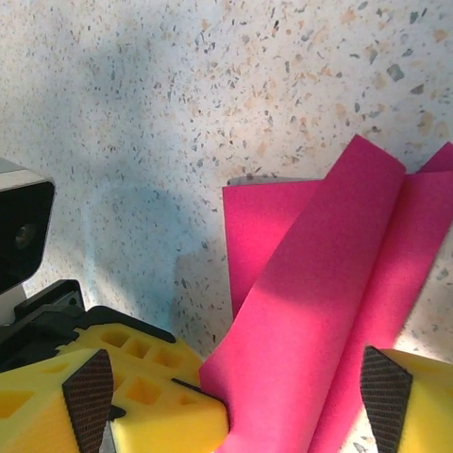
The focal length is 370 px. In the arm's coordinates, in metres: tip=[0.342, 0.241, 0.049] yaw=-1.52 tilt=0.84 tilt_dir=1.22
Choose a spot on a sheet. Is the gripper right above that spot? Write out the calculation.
Sheet: at (326, 283)
Where the gripper would land: (286, 341)
Error right in the picture: about 0.010 m
Error up in the picture: about 0.019 m
Picture right, in the arm's axes = (cos(yaw), sin(yaw)) = (cos(-1.52), sin(-1.52)) = (0.051, -0.999)
Picture up, in the arm's axes = (-sin(yaw), cos(yaw)) = (0.999, 0.051)
Move = error right * picture right + error up * picture up = 0.010 * (0.051, -0.999) + 0.019 * (0.999, 0.051) = (0.019, -0.009) m
Target = tip + move = (0.342, 0.241) + (0.019, -0.009) = (0.361, 0.232) m
Length of the move = sqrt(0.019^2 + (-0.009)^2) = 0.021 m
Lined up (within 0.02 m)? 0.021 >= 0.02, so no
